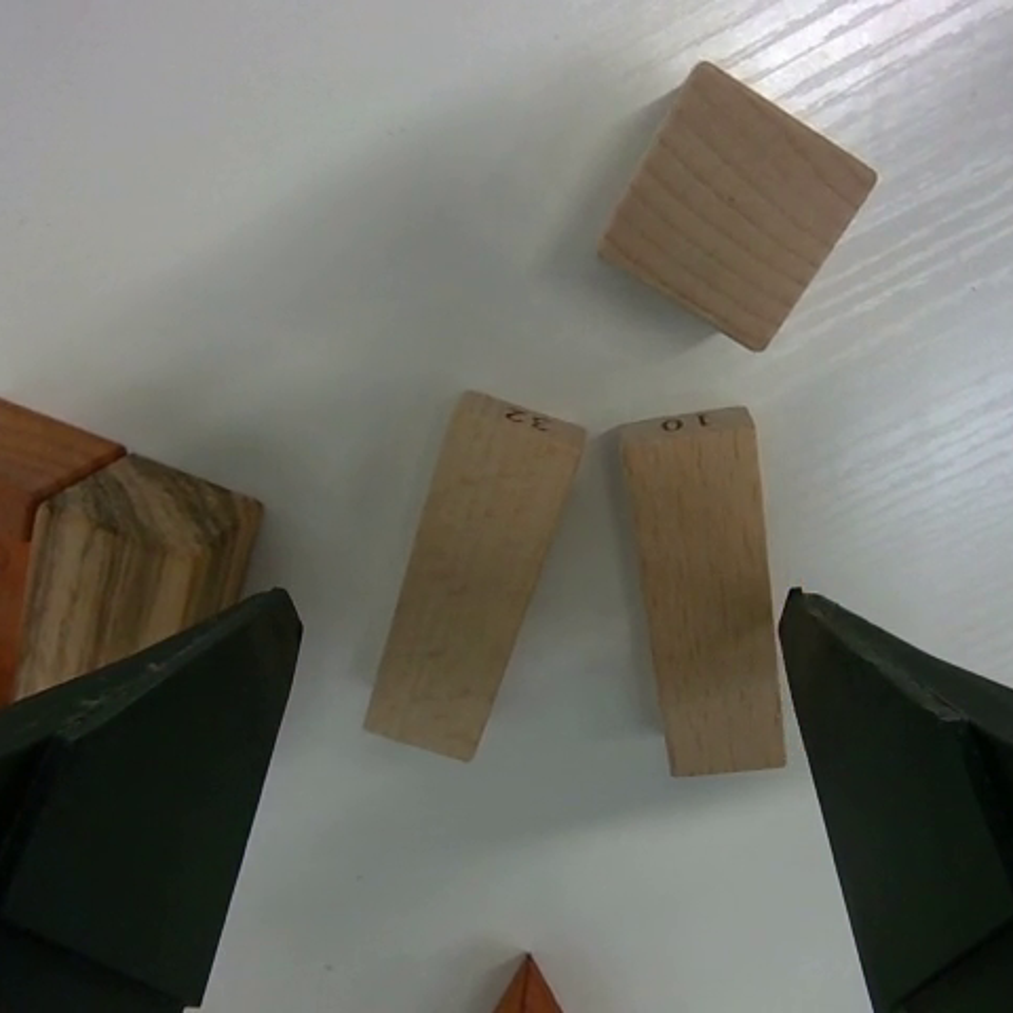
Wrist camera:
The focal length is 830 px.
If the arm is centered on the streaked tan block at pixel (134, 572) and needs to be centered on the pale cube at pixel (739, 205), does it move right or left in the camera view? Return JSON.
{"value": "right"}
From the viewpoint of someone standing in front of the camera but facing away from the lens, on which side, right or left, does the streaked tan block at pixel (134, 572) sit relative to the pale cube at pixel (739, 205)? Return JSON.
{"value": "left"}
Scanning upward from the bottom edge of the image, which of the pale cube at pixel (739, 205) or the streaked tan block at pixel (134, 572) do you hit last? Return JSON.
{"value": "the pale cube"}
